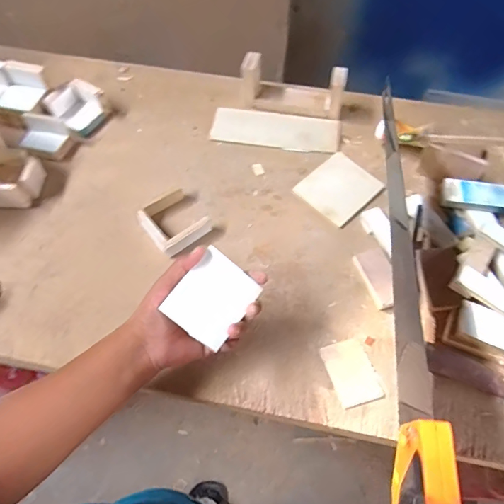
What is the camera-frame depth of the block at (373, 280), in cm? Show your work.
Edge pixels: (364, 251), (392, 306)
Actual size parallel to the image plane ≈ 7.8 cm
Size in the image = sqrt((392 - 364)^2 + (306 - 251)^2) = 62 px
Focal length ≈ 410 px
Depth = focal length * actual size / size in the image = 410 * 7.8 / 62 = 51.6 cm
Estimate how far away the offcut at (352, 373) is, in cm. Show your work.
Edge pixels: (339, 341), (365, 403)
Actual size parallel to the image plane ≈ 7.8 cm
Size in the image = sqrt((365 - 339)^2 + (403 - 341)^2) = 67 px
Depth = focal length * actual size / size in the image = 410 * 7.8 / 67 = 47.7 cm
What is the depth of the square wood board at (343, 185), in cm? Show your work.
Edge pixels: (313, 170), (362, 208)
Actual size parallel to the image plane ≈ 9.0 cm
Size in the image = sqrt((362 - 313)^2 + (208 - 170)^2) = 62 px
Depth = focal length * actual size / size in the image = 410 * 9.0 / 62 = 59.5 cm
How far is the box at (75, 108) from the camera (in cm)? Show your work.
Edge pixels: (55, 88), (101, 124)
Actual size parallel to the image plane ≈ 9.2 cm
Size in the image = sqrt((101 - 55)^2 + (124 - 88)^2) = 58 px
Depth = focal length * actual size / size in the image = 410 * 9.2 / 58 = 65.0 cm
